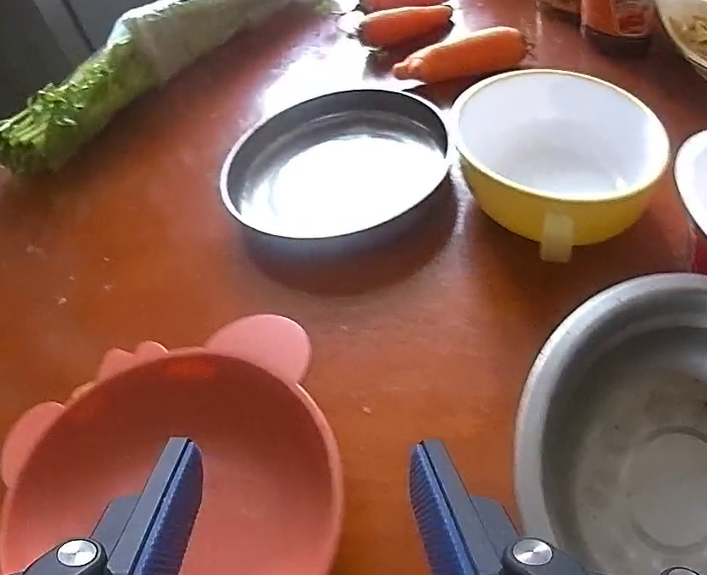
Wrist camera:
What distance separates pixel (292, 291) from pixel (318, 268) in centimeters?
1.9
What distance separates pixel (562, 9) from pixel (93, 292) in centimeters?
44.0
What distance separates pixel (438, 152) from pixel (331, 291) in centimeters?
11.4
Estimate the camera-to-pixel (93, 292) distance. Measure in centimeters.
29.9
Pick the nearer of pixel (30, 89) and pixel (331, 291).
pixel (331, 291)
